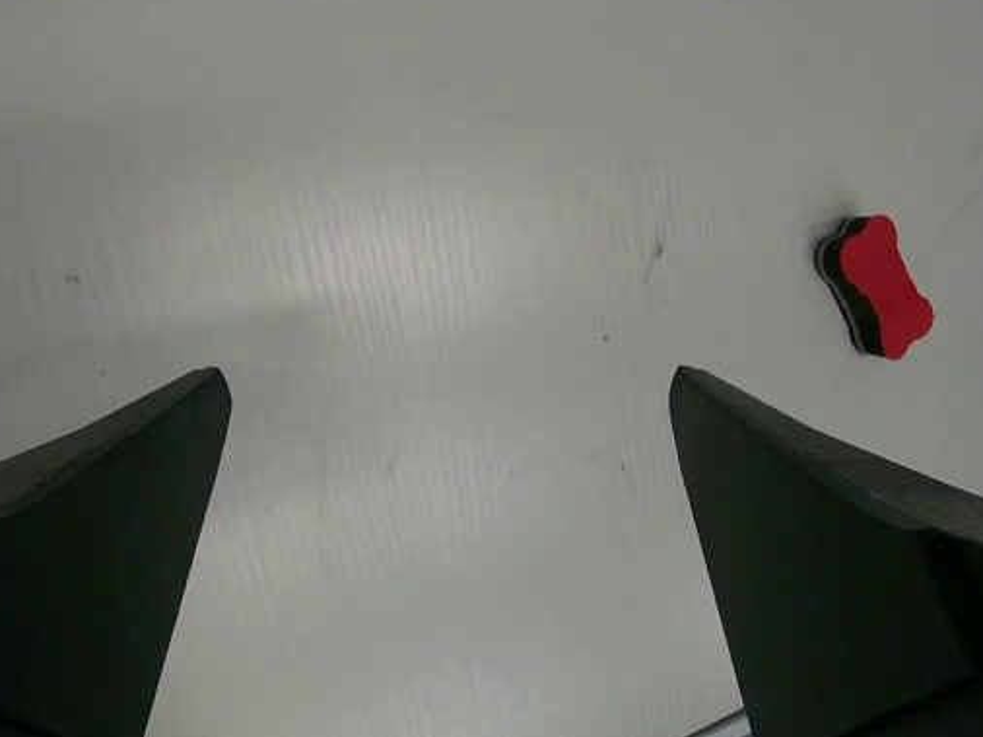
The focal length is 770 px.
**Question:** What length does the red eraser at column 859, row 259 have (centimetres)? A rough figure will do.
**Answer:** Roughly 7 centimetres.

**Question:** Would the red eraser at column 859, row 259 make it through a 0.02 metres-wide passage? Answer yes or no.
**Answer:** No.

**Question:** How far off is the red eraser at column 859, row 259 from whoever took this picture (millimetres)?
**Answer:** Roughly 372 millimetres.

